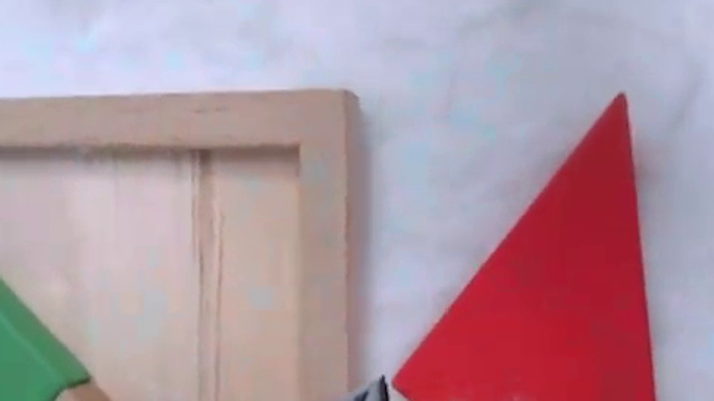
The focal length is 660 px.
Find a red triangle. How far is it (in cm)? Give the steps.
Location: (566, 360)
Endpoints: (396, 376), (651, 352)
Size in pixels = √((651 − 396)² + (376 − 352)²) = 256 px
True size ≈ 4.8 cm
Depth = focal length × true size ÷ size in pixels = 660 × 4.8 ÷ 256 = 12.4 cm
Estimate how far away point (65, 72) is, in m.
0.14
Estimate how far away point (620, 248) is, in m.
0.12
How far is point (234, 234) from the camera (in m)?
0.14
